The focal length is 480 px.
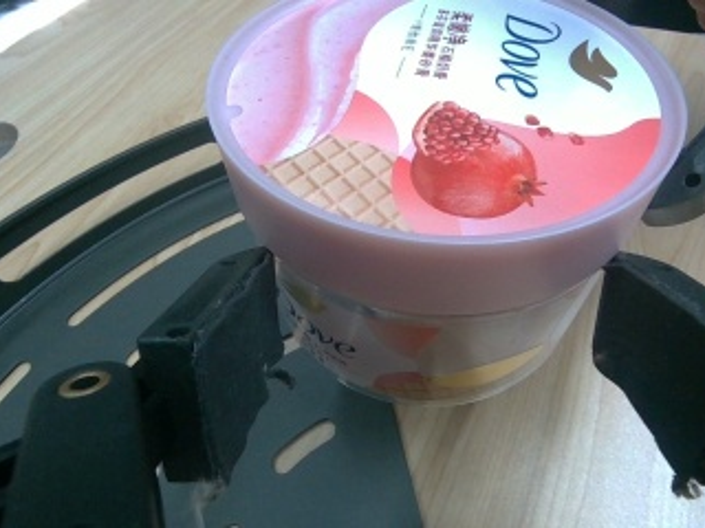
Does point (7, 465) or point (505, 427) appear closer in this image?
point (7, 465)

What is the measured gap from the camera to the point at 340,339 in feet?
0.313

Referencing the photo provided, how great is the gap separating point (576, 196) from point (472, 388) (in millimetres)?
50

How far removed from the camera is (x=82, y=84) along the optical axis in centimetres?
34.5

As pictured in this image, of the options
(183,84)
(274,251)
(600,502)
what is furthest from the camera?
(183,84)

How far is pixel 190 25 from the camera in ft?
1.226

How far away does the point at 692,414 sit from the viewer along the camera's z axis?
2.61 inches

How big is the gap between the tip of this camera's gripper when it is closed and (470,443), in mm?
82

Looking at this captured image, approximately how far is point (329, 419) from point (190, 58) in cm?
28.2

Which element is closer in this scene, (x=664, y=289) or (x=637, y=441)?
(x=664, y=289)

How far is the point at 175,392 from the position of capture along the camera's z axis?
0.068 m

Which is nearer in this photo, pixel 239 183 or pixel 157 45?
pixel 239 183

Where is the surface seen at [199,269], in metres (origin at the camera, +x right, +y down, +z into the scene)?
(-0.071, 0.003, 0.230)

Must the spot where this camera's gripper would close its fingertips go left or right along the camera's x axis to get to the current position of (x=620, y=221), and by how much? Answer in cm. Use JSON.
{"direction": "right", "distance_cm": 2.1}

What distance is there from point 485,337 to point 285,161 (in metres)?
0.046

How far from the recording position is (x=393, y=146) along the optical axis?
0.251 feet

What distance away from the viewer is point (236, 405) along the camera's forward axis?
0.257 feet

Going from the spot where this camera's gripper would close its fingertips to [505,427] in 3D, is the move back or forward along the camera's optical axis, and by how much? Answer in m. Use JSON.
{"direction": "forward", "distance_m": 0.056}

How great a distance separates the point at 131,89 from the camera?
1.094 ft

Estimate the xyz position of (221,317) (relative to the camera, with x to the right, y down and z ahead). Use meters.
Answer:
(-0.019, 0.008, 0.073)

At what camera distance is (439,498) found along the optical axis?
159mm

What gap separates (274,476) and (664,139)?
0.157m

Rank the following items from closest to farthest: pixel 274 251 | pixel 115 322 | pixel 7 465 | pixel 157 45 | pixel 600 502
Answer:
1. pixel 7 465
2. pixel 274 251
3. pixel 600 502
4. pixel 115 322
5. pixel 157 45

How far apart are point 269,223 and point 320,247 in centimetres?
1.2

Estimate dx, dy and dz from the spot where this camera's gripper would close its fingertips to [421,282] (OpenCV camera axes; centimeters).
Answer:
(-0.9, -0.5, -4.2)

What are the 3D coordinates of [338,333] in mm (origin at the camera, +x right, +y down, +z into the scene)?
(-3, 14, 94)

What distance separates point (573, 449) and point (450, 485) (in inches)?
1.77
